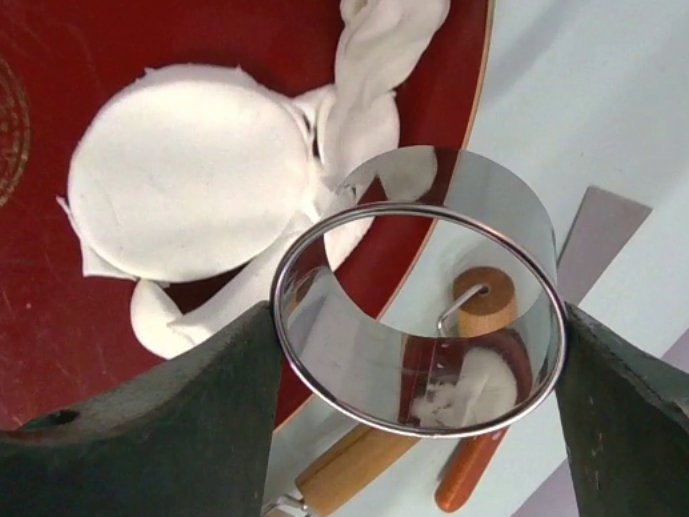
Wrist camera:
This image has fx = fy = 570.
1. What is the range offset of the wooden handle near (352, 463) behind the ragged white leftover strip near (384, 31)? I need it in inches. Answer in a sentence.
My estimate is 4.3 inches.
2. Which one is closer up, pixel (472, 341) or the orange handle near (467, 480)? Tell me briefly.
Pixel (472, 341).
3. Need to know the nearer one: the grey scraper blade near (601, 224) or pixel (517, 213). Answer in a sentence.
Pixel (517, 213) is closer to the camera.
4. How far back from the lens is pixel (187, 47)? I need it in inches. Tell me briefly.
Somewhere near 5.8 inches.
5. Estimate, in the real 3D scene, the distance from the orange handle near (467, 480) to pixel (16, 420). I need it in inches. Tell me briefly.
11.2 inches
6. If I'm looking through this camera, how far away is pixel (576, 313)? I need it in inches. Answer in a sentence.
Its depth is about 5.0 inches.
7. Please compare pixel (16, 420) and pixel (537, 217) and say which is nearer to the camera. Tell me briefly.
Pixel (537, 217), by the look of it.
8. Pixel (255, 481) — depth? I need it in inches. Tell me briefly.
Roughly 4.9 inches.
